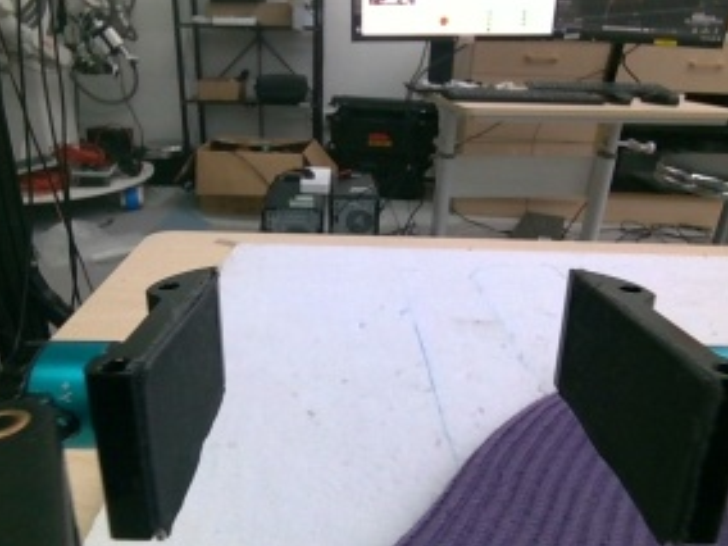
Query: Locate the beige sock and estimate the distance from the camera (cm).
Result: can't see any beige sock
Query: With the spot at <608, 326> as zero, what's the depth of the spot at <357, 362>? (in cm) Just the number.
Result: 19.9
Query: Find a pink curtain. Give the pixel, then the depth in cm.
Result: not in this picture
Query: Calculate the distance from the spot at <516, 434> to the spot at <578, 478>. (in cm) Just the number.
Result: 2.6
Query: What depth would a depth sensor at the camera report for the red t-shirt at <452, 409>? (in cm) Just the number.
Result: not in the image
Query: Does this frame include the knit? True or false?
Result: true
